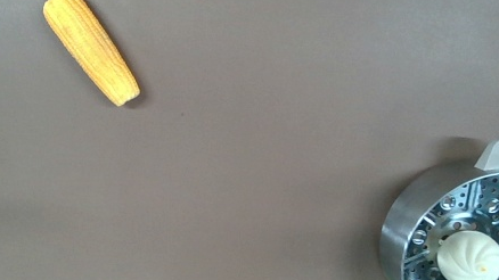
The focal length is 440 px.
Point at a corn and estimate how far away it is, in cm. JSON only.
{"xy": [76, 26], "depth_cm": 52.7}
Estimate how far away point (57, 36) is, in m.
0.573
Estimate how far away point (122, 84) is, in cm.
54.6
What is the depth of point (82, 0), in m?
0.561
